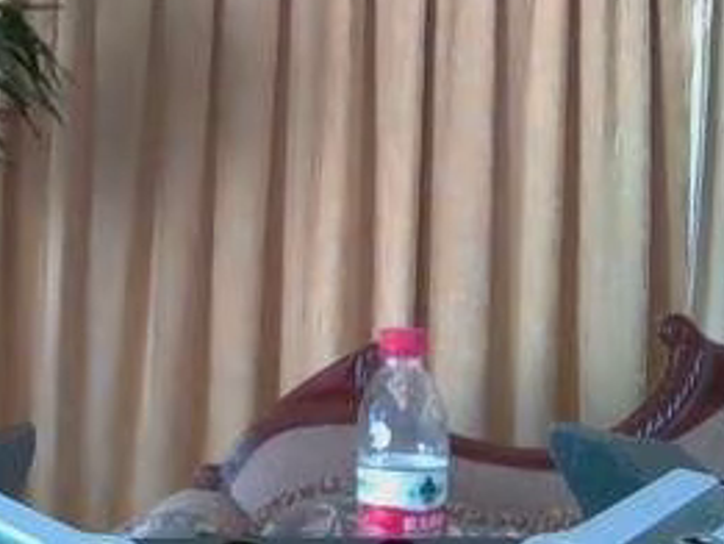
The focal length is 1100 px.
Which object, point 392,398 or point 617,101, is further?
point 617,101

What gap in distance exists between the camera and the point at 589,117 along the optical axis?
265.3 cm

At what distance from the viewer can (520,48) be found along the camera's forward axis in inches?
105.31

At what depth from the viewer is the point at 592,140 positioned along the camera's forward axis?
8.698ft

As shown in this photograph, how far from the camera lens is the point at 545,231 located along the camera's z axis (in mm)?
2658

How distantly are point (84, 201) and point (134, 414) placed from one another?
56.0 cm

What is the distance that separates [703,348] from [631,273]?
504 mm

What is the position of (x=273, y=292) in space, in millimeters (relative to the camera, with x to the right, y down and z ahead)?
(-226, 50, 2743)

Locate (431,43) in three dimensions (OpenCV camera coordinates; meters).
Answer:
(0.168, -0.566, 2.692)

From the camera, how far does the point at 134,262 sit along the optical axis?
2.742 m

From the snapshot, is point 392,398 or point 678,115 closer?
point 392,398

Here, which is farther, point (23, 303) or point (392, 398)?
point (23, 303)

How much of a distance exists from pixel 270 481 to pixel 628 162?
1171 millimetres

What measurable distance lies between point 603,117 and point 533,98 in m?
0.167

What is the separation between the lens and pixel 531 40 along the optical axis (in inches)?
105.02

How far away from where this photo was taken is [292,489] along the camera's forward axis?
200.8 cm

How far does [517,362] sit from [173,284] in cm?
86.1

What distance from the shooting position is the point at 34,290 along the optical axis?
2.750 metres

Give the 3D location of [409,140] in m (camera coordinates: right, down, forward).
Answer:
(0.111, -0.324, 2.677)

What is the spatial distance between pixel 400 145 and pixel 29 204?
0.963m

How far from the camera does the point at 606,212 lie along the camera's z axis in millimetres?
2637
